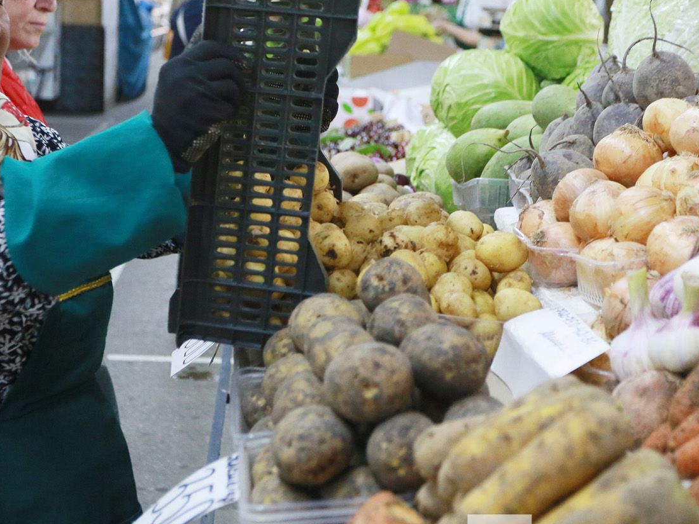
From the lens, the teal sleeve seen at (91, 205) is about 1.3 meters away.
The camera sees the black plastic crate at a depth of 1.5 meters.
